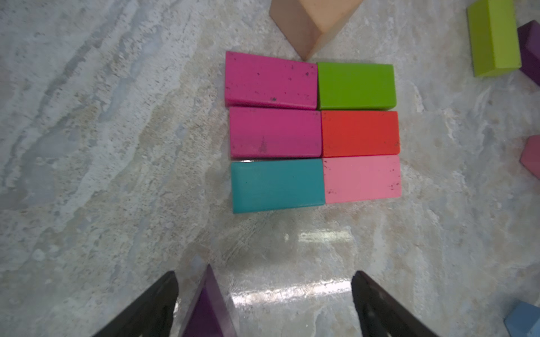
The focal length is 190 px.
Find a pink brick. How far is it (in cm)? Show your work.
Location: (267, 82)
Edges: (225, 78), (317, 82)
Size in the image = √((317 - 225)² + (82 - 78)²) = 92 px
Actual size ≈ 6.0 cm
Distance from the camera = focal length × actual size / size in the image = 190 × 6.0 / 92 = 12.4 cm
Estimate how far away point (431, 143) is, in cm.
16.1
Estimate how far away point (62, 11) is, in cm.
11.2
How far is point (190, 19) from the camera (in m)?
0.125
